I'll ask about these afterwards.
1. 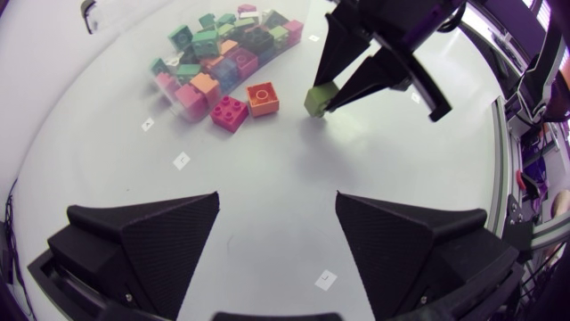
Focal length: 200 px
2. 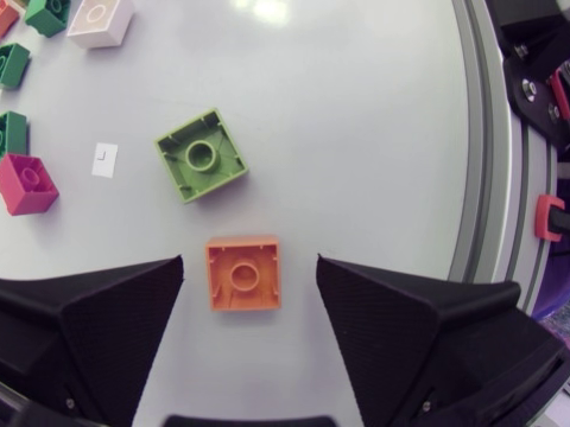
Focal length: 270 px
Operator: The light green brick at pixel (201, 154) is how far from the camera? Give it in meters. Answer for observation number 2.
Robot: approximately 0.119 meters
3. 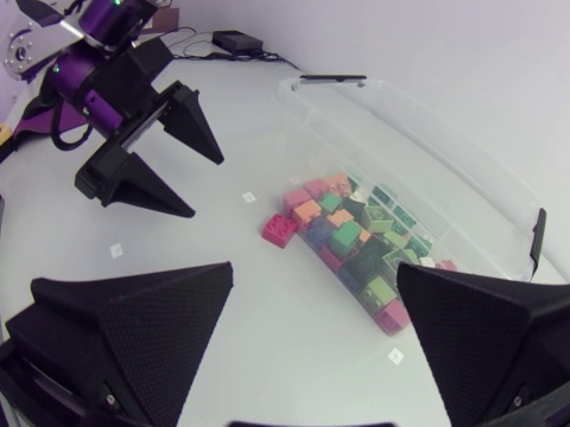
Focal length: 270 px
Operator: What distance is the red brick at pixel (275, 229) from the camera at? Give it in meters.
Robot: approximately 0.322 meters
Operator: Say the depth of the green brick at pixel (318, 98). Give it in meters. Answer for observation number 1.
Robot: approximately 0.191 meters
